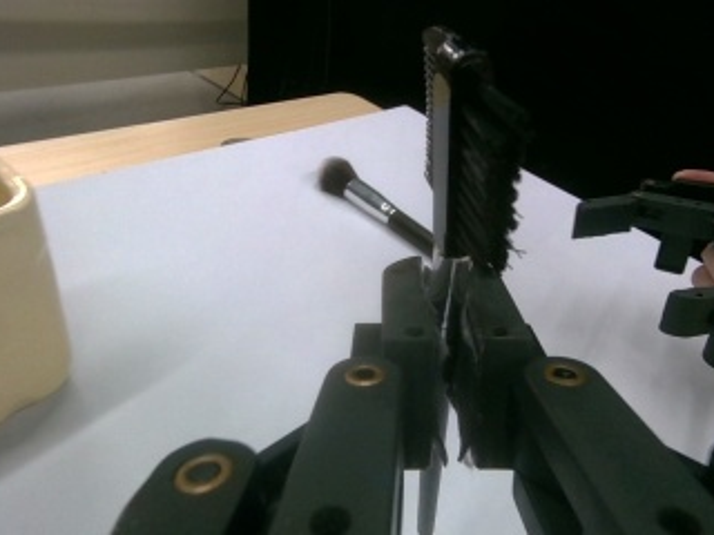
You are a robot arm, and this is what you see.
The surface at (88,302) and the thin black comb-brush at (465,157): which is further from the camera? surface at (88,302)
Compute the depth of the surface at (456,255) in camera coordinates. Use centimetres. 9.2
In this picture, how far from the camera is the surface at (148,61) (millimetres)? 1555
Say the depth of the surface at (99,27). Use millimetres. 1395
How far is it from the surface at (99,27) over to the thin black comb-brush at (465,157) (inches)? 64.5
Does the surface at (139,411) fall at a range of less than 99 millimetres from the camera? no
